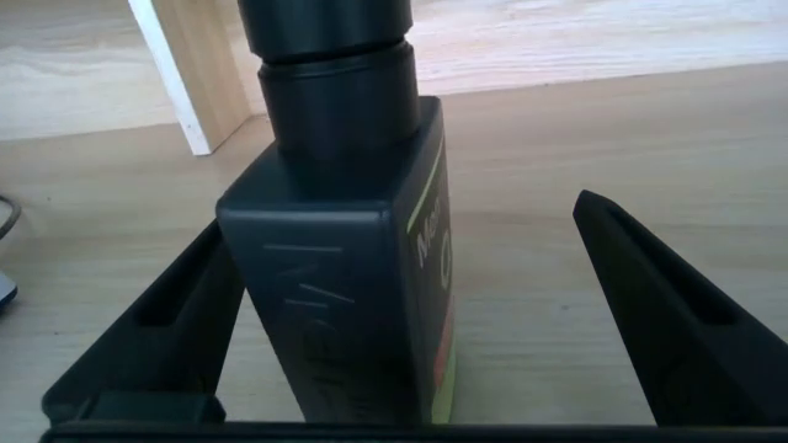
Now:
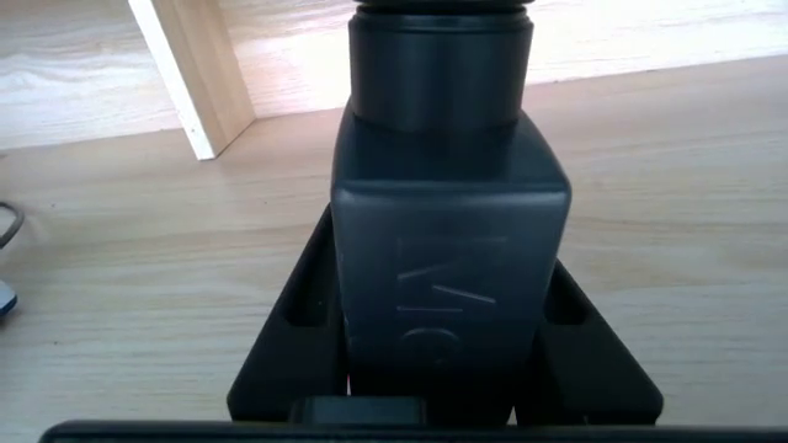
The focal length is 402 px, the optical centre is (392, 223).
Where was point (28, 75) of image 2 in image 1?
[24, 67]
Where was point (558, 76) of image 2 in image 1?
[549, 79]
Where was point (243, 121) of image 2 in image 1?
[238, 117]
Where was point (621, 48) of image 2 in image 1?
[610, 53]
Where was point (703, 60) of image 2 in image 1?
[690, 67]
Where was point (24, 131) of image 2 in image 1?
[19, 123]
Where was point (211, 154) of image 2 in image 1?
[207, 150]
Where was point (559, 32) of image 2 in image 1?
[551, 36]
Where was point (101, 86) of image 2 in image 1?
[98, 80]
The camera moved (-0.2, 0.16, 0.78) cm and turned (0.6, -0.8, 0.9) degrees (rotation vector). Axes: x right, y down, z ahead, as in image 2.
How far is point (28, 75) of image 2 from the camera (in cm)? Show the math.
Same point in image 1: (24, 67)
Lens distortion: small
Without the rotation = (24, 67) rotated by (-0.6, 0.8, -0.9) degrees = (33, 79)
Parallax in x = 33 - 28 = 5 px, too small to triangulate
Depth by eye ≈ 39.5 cm
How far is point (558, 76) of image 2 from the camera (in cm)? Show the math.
Same point in image 1: (549, 79)
Lens distortion: small
Without the rotation = (549, 79) rotated by (-0.6, 0.8, -0.9) degrees = (553, 80)
Parallax in x = 553 - 558 = -5 px, too small to triangulate
Depth by eye ≈ 38.0 cm
